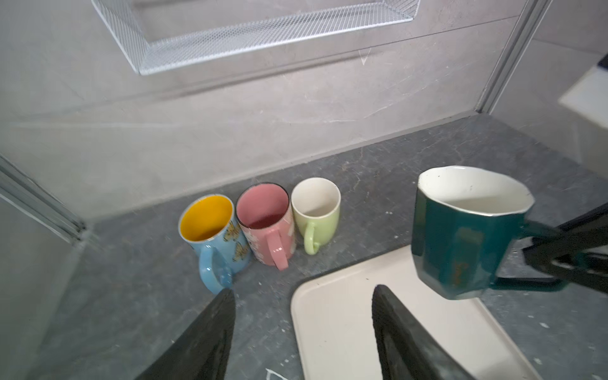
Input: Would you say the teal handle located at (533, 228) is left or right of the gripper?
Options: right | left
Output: right
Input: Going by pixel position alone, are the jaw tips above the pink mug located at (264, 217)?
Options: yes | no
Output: no
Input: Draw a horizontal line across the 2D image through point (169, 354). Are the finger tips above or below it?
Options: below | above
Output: above
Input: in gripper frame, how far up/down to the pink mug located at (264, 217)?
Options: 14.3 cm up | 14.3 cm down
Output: 14.3 cm down
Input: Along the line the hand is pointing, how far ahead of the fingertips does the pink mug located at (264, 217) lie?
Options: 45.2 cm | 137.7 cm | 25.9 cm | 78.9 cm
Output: 25.9 cm
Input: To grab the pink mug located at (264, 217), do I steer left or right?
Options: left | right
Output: left
